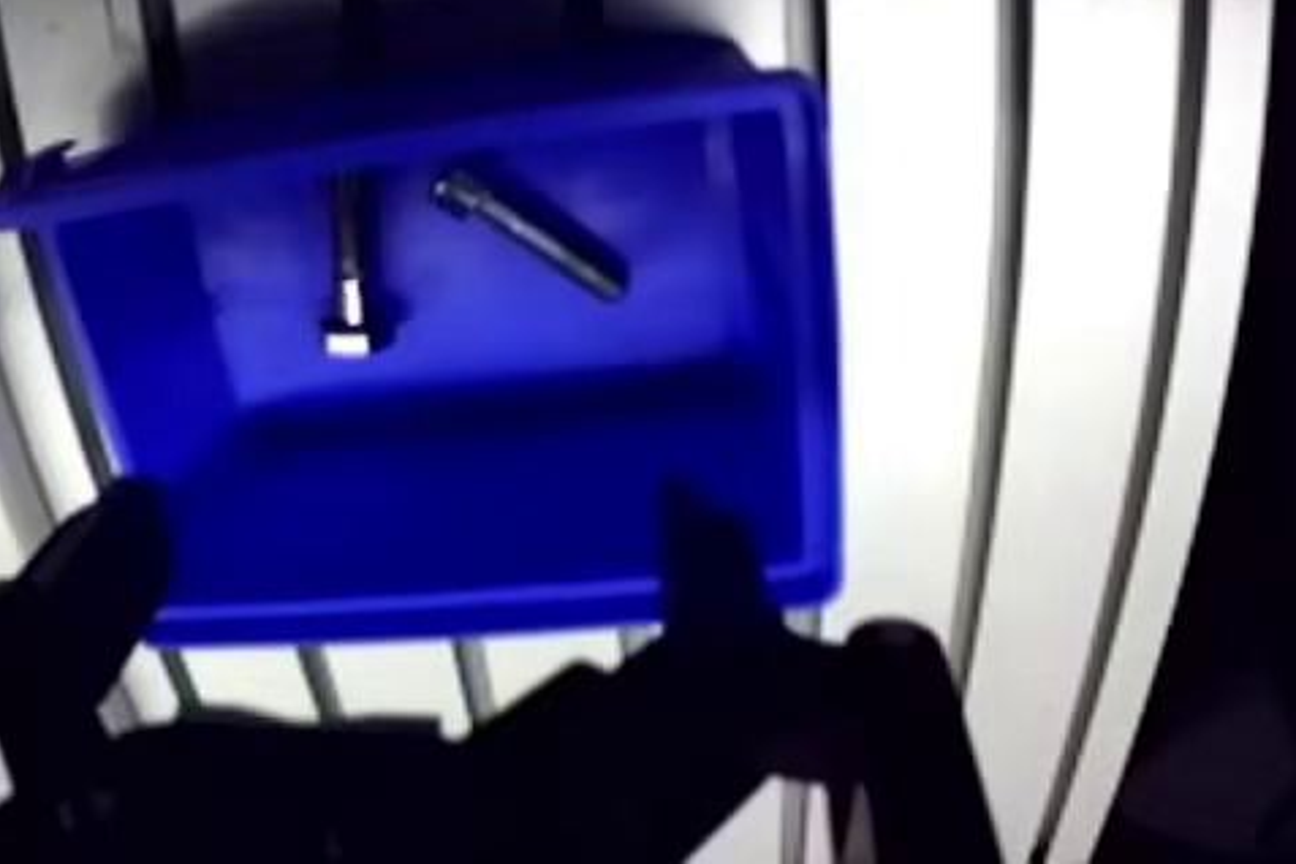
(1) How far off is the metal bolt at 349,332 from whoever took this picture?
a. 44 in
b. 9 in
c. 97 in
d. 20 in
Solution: b. 9 in
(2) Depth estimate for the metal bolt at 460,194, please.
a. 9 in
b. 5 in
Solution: a. 9 in
